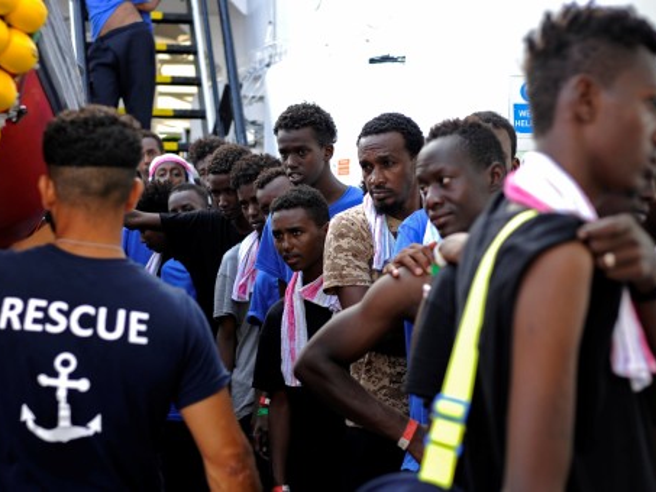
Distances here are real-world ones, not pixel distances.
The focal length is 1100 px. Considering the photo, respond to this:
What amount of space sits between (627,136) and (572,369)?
45 centimetres

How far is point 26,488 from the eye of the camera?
277 cm

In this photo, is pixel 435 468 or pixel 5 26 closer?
pixel 435 468

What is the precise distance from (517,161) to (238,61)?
7996 mm

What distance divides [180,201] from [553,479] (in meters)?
4.58

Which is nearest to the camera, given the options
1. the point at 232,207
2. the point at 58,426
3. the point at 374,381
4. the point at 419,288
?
the point at 58,426

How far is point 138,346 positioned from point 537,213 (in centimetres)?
120

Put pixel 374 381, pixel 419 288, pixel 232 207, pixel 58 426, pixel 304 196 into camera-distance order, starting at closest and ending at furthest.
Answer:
pixel 58 426
pixel 419 288
pixel 374 381
pixel 304 196
pixel 232 207

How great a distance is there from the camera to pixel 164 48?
35.3ft

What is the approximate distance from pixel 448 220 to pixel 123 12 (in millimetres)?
5854

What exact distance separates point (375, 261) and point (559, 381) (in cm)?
231

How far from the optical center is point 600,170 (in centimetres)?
206

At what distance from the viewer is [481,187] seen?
3.29 meters

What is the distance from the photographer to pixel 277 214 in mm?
4664

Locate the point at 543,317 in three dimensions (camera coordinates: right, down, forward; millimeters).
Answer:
(369, 123, 1896)

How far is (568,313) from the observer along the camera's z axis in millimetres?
1895

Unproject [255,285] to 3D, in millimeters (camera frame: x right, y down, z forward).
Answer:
(-340, 187, 5160)

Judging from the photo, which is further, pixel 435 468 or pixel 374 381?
pixel 374 381

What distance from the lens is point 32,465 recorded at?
278 centimetres

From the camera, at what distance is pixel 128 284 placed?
2.85 metres

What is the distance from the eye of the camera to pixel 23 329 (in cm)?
277

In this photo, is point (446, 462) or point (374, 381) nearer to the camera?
point (446, 462)

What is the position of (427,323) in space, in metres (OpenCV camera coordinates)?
(0.22, 0.17, 2.48)
